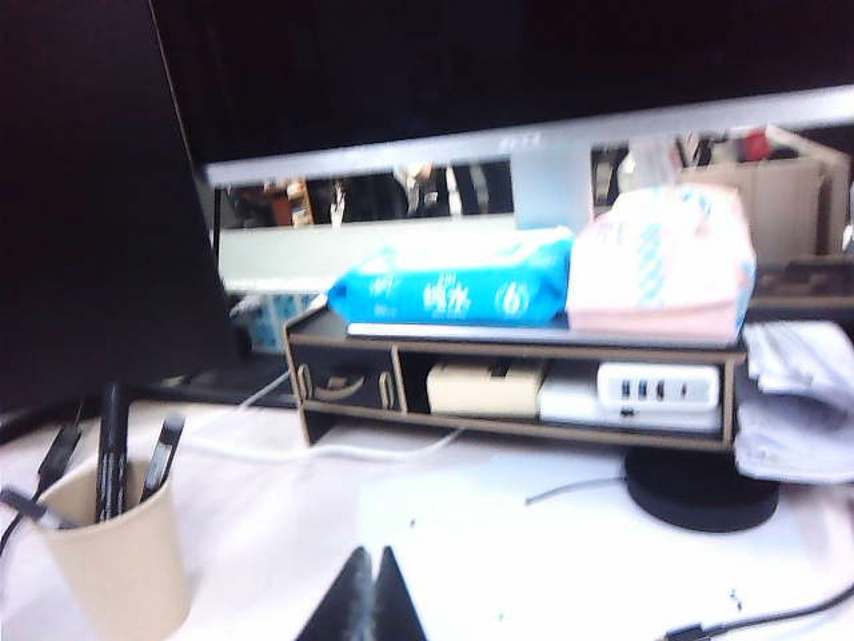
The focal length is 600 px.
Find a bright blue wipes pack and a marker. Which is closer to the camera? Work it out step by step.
Bright blue wipes pack: at (505, 281), depth ≈ 44.5 cm
Marker: at (174, 426), depth ≈ 33.6 cm
Depths: 33.6 < 44.5
Closer to the camera: marker
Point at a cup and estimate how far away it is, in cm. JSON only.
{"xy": [120, 564], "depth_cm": 33.1}
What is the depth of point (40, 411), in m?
0.670
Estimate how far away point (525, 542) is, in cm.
40.0
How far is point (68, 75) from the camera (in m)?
0.520
